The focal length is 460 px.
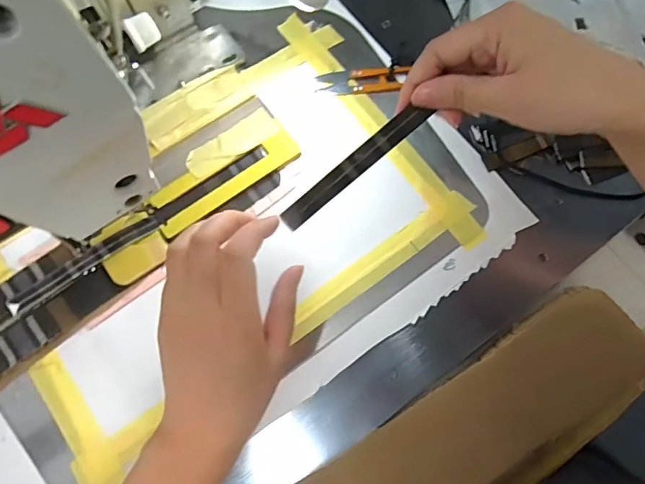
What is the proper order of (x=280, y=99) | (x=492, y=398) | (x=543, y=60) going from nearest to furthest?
(x=543, y=60) → (x=492, y=398) → (x=280, y=99)

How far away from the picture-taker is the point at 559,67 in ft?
0.79

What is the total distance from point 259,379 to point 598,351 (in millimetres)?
261

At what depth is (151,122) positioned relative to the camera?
1.340 ft

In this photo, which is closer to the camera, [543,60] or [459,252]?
[543,60]

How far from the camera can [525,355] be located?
1.126ft

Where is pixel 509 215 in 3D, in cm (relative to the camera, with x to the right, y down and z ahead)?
(16.3, -2.3, 39.4)

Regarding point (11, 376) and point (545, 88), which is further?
point (11, 376)

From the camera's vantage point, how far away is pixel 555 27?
0.24 m

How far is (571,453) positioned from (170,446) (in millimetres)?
301

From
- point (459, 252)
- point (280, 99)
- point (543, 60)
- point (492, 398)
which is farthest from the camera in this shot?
point (280, 99)

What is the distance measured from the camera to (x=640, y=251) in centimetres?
40.1

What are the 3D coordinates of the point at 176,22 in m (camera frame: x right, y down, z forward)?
(-0.132, -0.198, 0.418)

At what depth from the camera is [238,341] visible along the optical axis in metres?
0.27

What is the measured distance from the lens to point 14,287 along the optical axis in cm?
38.0

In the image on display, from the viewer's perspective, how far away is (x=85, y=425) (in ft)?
1.15

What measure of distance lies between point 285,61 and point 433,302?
10.49 inches

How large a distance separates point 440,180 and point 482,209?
0.04m

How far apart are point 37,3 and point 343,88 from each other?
0.968 feet

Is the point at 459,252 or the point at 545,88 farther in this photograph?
the point at 459,252

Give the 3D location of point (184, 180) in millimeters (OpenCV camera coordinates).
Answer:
(-121, -54, 406)

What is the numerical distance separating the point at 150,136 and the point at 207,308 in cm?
20.9

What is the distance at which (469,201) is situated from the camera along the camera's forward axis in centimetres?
39.6
